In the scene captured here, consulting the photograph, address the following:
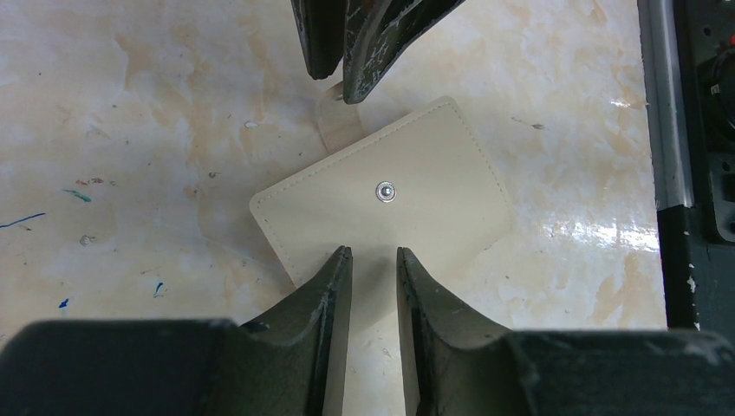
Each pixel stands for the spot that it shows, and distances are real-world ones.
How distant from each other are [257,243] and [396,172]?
0.232ft

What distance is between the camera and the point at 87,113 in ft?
0.54

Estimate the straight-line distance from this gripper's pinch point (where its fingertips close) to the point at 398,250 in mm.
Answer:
11

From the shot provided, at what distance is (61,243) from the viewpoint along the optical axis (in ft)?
0.50

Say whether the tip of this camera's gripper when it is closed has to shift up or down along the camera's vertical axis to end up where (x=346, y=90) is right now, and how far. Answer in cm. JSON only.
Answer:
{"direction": "up", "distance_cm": 6.1}

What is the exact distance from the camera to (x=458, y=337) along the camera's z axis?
66 mm

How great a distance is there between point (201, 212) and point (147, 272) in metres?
0.03

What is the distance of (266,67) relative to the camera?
18.9 cm

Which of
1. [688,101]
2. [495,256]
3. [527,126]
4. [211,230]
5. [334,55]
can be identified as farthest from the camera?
[688,101]

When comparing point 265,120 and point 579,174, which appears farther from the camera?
point 579,174

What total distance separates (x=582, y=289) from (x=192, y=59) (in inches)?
9.36

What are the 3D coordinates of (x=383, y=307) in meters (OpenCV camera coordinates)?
(0.004, 0.042, 0.159)

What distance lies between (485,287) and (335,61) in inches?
5.19

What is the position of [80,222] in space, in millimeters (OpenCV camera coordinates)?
(-123, 6, 155)

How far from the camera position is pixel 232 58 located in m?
0.19

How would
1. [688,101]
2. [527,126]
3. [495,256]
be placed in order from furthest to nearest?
[688,101]
[527,126]
[495,256]

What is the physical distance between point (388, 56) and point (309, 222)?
7.0 centimetres

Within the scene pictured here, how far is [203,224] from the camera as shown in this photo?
16.7 centimetres

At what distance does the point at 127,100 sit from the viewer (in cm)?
17.0

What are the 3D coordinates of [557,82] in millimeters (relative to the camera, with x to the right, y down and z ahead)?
(116, -79, 234)

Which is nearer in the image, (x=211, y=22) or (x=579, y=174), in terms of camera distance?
(x=211, y=22)

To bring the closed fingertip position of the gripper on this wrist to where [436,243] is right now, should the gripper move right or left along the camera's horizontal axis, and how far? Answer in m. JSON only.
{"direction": "right", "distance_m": 0.028}

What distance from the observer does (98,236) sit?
15.6 cm

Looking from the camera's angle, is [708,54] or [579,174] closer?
[579,174]

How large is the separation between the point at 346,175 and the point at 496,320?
0.11 meters

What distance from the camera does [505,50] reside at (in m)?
0.23

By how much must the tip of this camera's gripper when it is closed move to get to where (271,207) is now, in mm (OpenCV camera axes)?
(-41, -19, 1)
